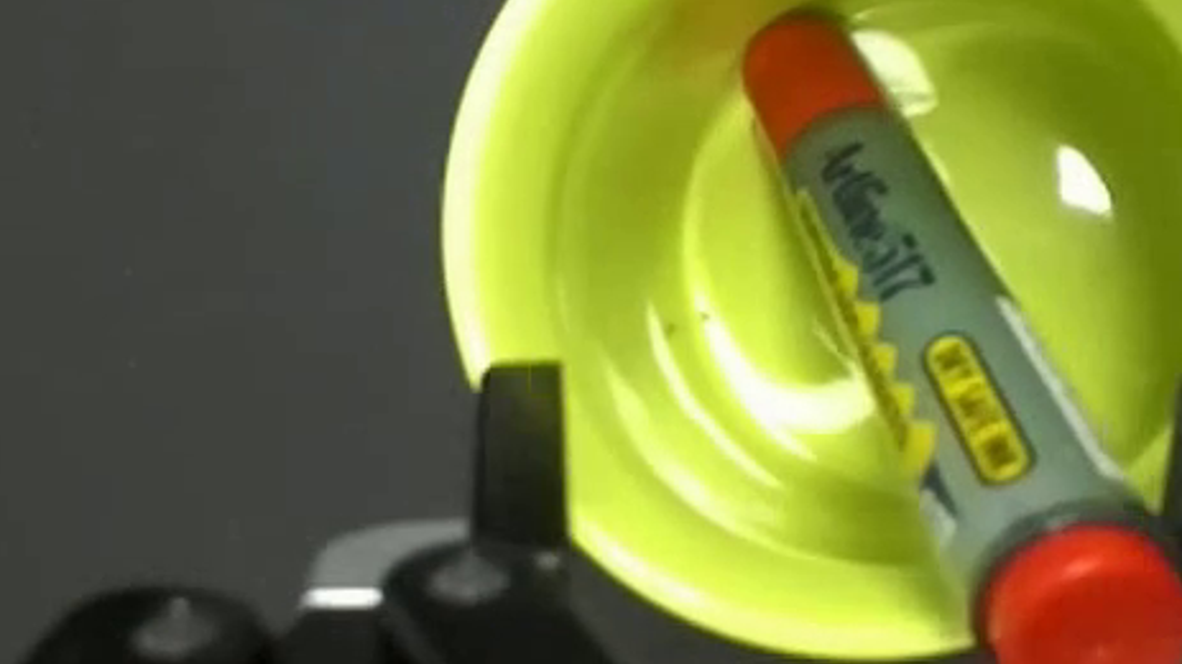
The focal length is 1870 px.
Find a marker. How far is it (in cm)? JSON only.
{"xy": [1035, 514], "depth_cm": 16.4}
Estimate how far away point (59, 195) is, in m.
0.329
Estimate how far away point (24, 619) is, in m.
0.331
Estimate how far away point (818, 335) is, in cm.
25.0
